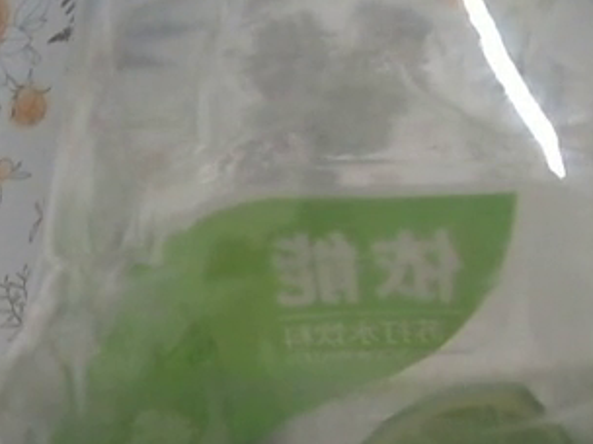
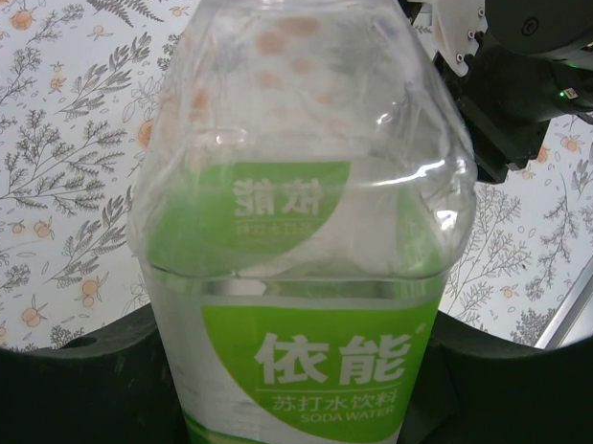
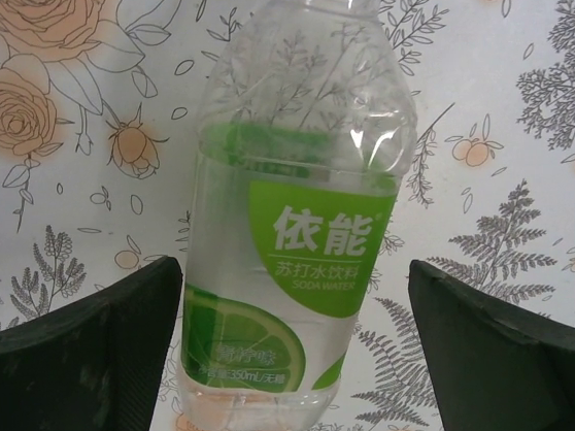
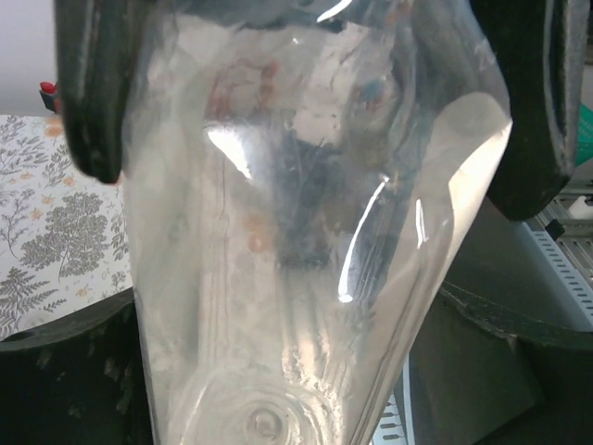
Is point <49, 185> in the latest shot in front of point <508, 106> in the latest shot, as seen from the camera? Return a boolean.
false
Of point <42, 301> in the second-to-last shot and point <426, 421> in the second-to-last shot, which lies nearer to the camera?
point <42, 301> in the second-to-last shot
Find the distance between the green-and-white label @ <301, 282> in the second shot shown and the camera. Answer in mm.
around 62 mm
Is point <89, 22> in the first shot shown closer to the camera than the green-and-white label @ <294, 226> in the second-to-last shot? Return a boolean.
false
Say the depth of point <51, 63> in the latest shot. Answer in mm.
around 669 mm
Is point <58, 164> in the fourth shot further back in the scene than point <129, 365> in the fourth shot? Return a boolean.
true
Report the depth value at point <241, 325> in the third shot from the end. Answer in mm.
around 64 mm
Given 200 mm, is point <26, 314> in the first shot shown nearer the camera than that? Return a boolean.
false
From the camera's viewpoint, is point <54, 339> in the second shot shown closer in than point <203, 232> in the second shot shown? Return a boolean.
false
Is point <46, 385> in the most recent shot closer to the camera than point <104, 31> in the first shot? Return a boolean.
true
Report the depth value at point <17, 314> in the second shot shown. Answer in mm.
around 283 mm
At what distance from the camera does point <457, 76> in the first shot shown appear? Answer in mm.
around 339 mm
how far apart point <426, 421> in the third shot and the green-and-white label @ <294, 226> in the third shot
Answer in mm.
around 203 mm
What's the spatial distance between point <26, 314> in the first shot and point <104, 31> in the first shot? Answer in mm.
around 137 mm
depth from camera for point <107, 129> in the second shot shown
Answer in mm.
around 322 mm
